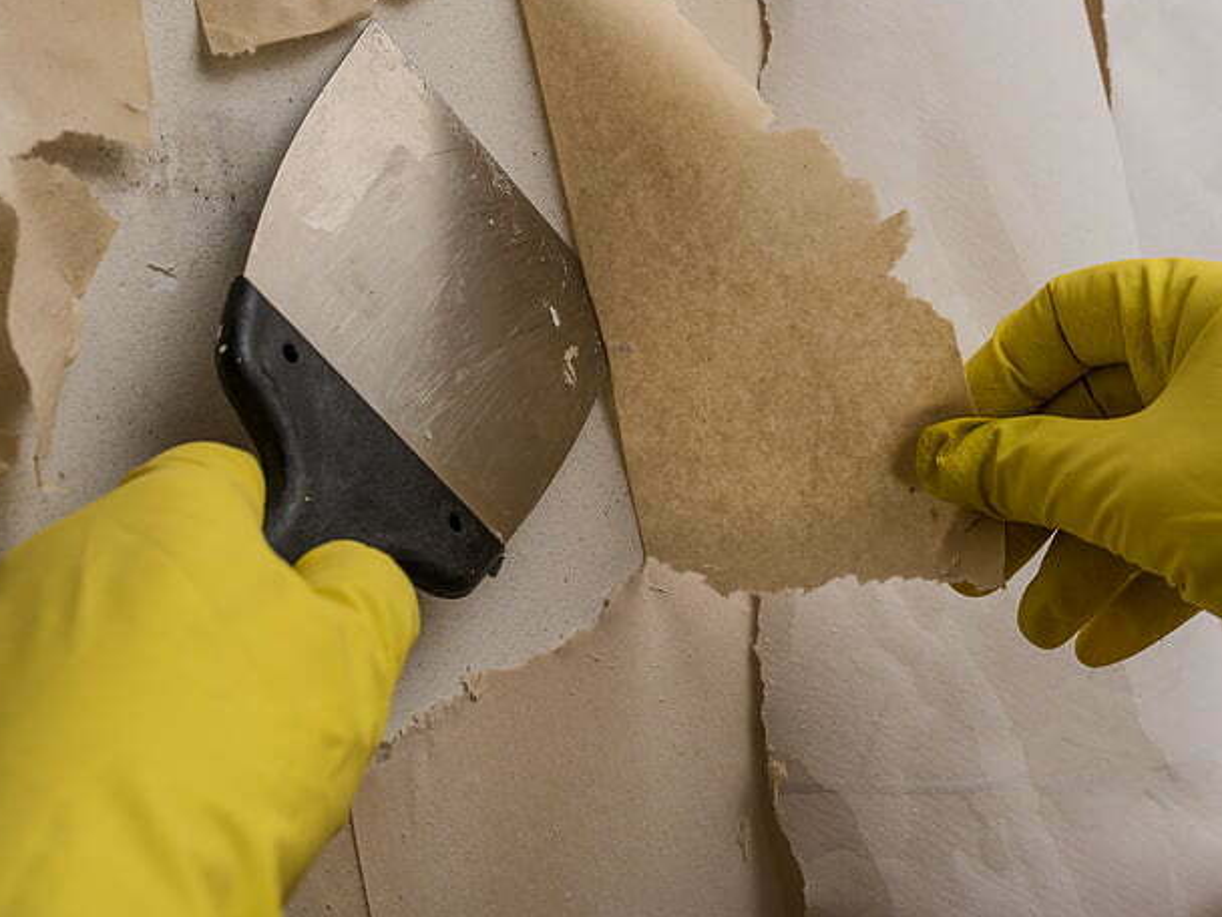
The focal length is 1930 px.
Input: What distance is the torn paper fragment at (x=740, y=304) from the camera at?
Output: The torn paper fragment at (x=740, y=304) sits about 22.5 in away.
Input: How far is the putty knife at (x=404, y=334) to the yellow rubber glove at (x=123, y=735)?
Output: 6.1 in
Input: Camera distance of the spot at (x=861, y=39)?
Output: Maybe 24.7 in.
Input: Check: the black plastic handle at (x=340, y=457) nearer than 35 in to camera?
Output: yes
